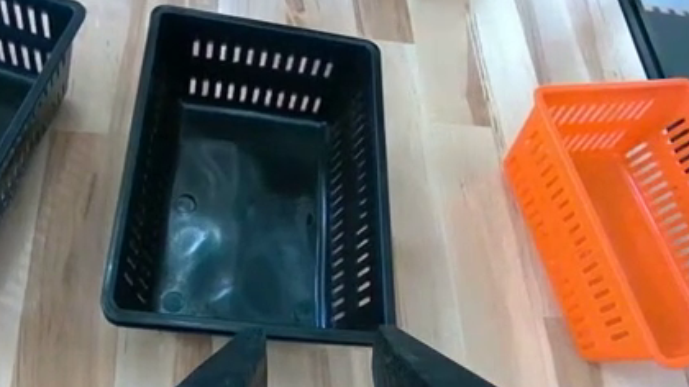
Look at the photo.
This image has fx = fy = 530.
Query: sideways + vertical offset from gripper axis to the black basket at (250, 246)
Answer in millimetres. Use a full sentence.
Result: In the gripper frame, pointing the fingers straight at the black basket at (250, 246) calls for a shift of 25 mm to the left and 32 mm down.
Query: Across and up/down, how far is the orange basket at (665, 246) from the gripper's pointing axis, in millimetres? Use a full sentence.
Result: The in-plane displacement from the gripper axis to the orange basket at (665, 246) amounts to 228 mm to the right and 47 mm down.
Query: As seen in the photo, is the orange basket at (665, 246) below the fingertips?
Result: No.
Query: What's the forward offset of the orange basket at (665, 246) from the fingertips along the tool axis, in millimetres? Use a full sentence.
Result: The approach-axis offset between the TCP and the orange basket at (665, 246) is 213 mm.
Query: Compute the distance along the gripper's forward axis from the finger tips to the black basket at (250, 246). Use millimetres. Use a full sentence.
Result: The along-axis distance from the fingertips to the black basket at (250, 246) works out to 165 mm.
